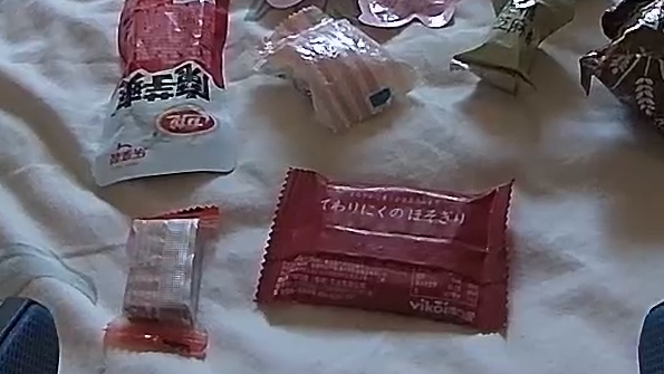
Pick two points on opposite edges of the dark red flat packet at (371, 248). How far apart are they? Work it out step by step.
Actual size ~ 8.7 cm
Opposite edges: (267, 242), (509, 258)
Size in the image = sqrt((509 - 267)**2 + (258 - 242)**2) = 243 px
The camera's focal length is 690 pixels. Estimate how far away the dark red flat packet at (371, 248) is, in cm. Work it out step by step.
Depth = focal length * actual size / size in the image = 690 * 8.7 / 243 = 24.7 cm
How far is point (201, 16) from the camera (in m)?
0.332
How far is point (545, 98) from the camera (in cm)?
27.8
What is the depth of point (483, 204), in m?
0.242
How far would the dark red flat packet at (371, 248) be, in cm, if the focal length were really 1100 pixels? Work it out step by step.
Depth = focal length * actual size / size in the image = 1100 * 8.7 / 243 = 39.4 cm
